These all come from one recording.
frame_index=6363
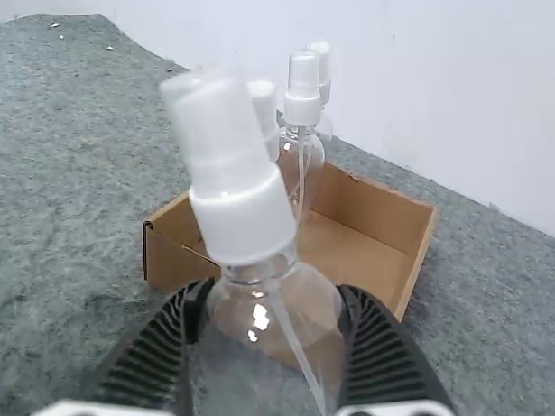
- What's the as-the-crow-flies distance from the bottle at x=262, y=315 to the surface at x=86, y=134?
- Around 34.7 centimetres.
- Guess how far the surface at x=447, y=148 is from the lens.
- Roughly 43.0 centimetres from the viewpoint.
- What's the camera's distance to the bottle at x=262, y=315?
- Roughly 10.7 centimetres from the viewpoint.
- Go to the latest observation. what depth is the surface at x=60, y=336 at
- That's 22.3 centimetres.
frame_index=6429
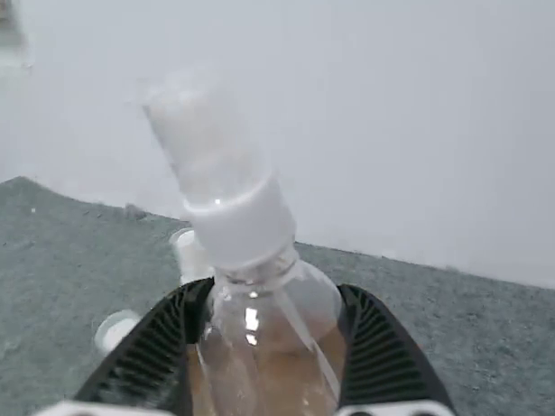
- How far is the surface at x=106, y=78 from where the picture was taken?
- Looks like 50.0 centimetres.
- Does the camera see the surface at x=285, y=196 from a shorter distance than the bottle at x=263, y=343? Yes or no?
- No
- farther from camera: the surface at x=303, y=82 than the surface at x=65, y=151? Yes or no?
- No
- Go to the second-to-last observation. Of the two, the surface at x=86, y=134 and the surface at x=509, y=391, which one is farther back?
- The surface at x=86, y=134 is farther.
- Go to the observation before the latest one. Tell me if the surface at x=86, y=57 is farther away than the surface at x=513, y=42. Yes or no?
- Yes
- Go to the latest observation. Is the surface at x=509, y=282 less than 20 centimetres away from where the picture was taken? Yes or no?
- No
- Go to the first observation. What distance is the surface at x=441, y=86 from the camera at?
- Looks like 41.0 centimetres.
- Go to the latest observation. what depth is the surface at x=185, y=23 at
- I'd say 42.7 centimetres.
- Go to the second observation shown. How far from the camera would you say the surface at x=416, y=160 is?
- That's 38.4 centimetres.
